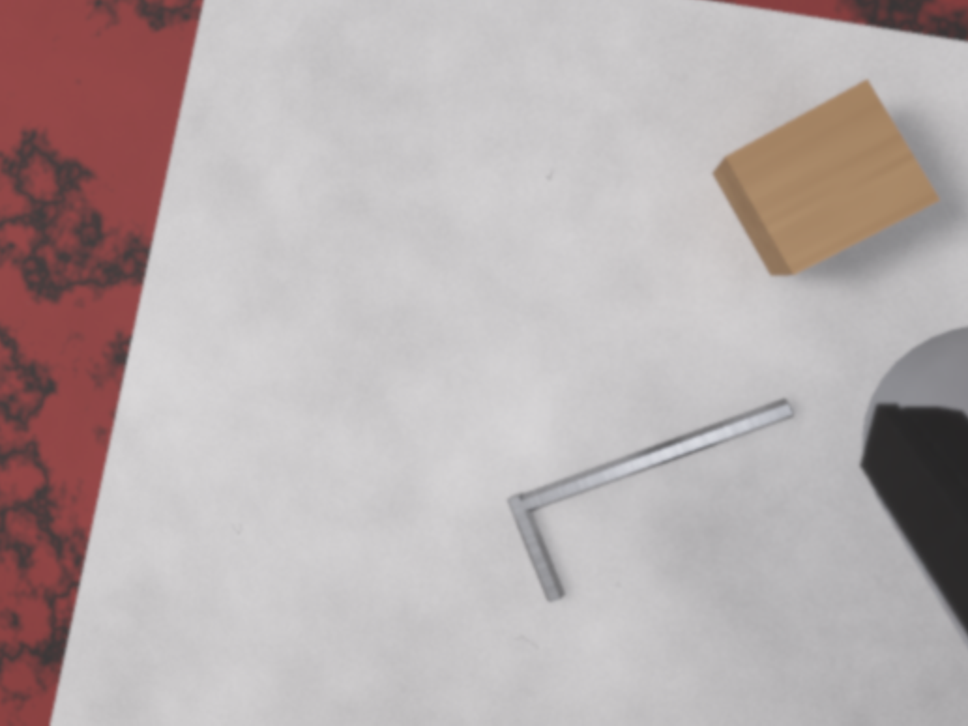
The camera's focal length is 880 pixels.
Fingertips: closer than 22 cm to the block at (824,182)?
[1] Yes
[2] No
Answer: [1]
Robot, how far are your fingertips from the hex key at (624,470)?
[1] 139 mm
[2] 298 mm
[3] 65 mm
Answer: [1]
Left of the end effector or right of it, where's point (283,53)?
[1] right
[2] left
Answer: [2]
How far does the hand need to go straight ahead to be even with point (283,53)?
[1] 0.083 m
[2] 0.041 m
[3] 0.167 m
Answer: [3]
